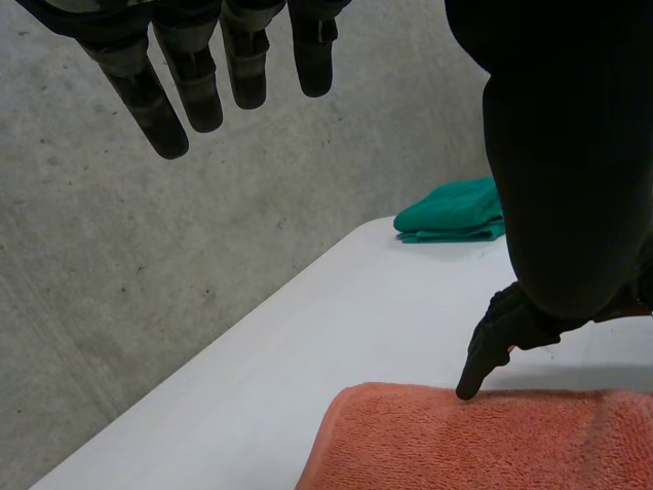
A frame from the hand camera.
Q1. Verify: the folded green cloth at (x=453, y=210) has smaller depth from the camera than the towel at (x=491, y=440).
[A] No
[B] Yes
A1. A

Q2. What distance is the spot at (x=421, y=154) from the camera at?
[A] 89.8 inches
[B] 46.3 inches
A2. B

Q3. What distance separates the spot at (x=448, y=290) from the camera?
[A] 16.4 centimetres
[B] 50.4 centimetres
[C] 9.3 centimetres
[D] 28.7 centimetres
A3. B

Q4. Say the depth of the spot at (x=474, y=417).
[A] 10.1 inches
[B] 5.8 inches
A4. A

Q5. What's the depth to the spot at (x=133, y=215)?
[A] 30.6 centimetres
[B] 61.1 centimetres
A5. B

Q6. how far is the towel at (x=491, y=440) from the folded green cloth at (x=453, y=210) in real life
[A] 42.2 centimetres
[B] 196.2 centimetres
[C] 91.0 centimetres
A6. A

